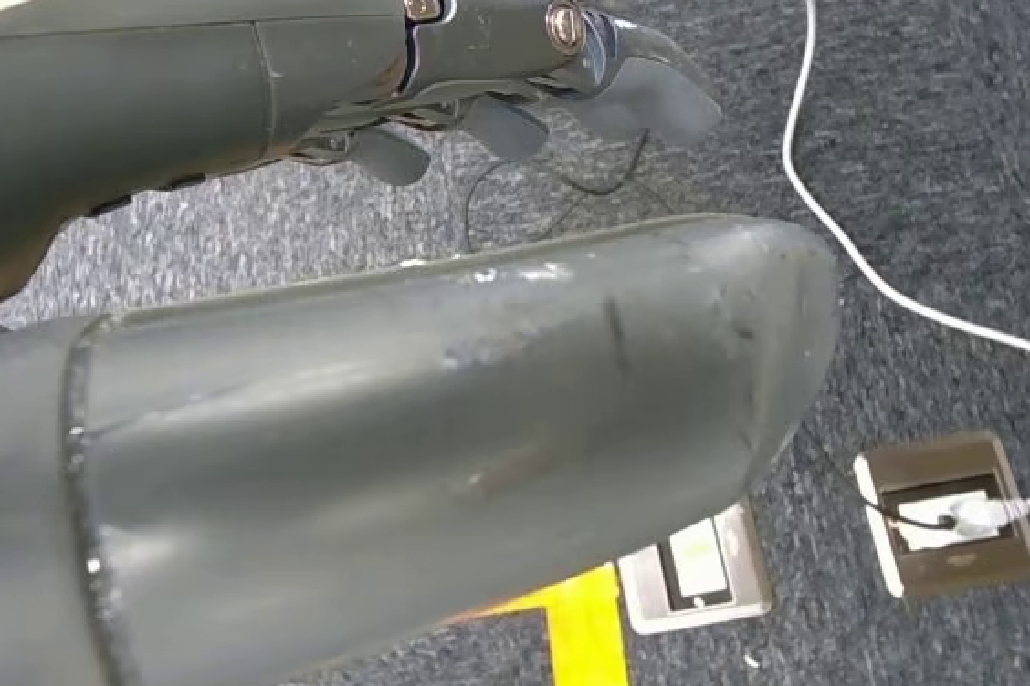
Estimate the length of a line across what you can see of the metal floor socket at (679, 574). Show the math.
Physical size ≈ 12.1 cm
Endpoints: (621, 588), (762, 556)
Size in the image = √((762 - 621)² + (588 - 556)²) = 145 px
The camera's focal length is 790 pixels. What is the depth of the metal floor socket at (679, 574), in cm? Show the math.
Distance = focal length × physical size / size in the image = 790 × 12.1 / 145 = 65.9 cm
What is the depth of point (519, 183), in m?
0.784
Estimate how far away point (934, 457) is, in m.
0.653
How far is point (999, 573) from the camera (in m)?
0.621
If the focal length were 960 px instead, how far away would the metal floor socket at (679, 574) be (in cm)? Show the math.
Distance = focal length × physical size / size in the image = 960 × 12.1 / 145 = 80.1 cm
